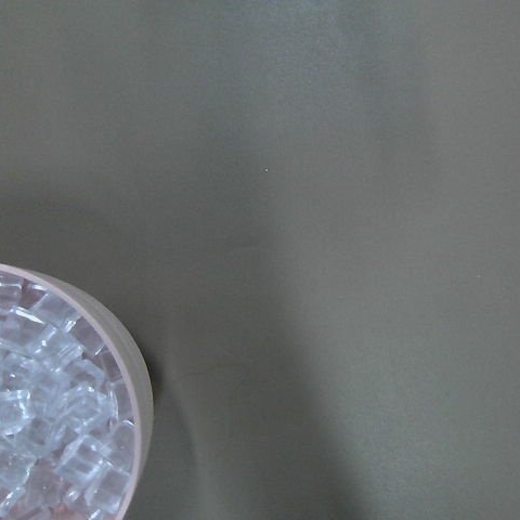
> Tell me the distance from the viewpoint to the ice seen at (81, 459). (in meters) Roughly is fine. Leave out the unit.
0.32
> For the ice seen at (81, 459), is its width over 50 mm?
Nope
